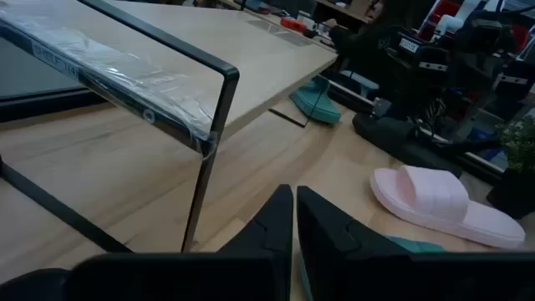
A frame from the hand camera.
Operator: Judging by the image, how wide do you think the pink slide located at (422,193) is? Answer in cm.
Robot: About 8.2 centimeters, judging by the image.
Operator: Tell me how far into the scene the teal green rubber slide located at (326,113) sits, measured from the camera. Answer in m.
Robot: It's 0.551 meters away.
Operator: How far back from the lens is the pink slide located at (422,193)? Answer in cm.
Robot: The pink slide located at (422,193) sits about 37.9 centimeters away.
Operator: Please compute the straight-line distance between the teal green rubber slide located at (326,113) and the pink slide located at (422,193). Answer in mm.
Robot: It comes to 242 millimeters.
